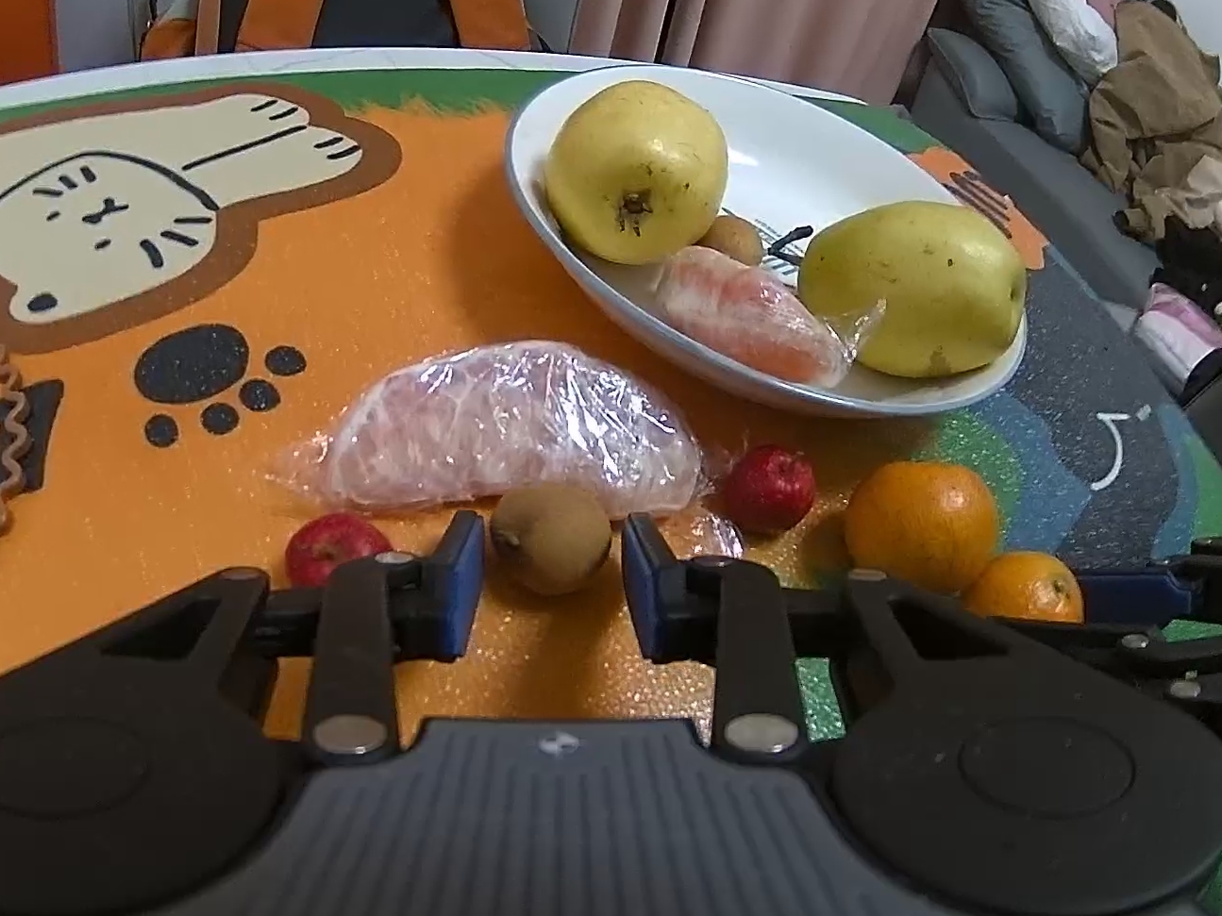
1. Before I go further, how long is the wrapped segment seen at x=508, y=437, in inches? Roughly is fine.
4 in
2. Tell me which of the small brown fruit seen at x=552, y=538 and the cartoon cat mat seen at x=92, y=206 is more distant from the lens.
the cartoon cat mat
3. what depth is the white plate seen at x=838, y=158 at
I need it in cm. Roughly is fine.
31 cm
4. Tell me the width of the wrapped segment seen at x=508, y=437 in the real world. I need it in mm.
40 mm
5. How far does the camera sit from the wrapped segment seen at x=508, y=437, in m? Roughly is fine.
0.18 m
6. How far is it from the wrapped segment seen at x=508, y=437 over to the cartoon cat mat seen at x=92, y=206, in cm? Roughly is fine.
20 cm
